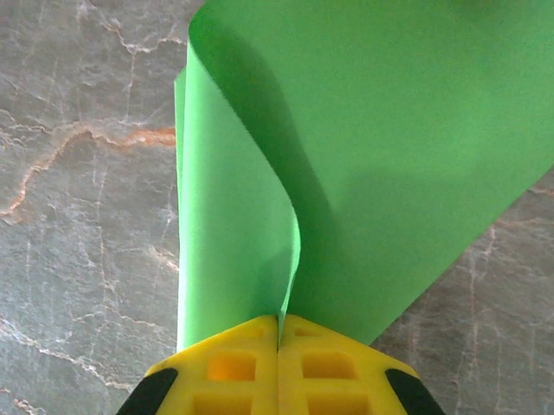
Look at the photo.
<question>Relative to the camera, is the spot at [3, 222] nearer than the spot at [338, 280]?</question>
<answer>No</answer>
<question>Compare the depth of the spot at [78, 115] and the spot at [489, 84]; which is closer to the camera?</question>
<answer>The spot at [489, 84]</answer>
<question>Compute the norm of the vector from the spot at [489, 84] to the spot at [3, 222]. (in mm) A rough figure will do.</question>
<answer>165 millimetres</answer>
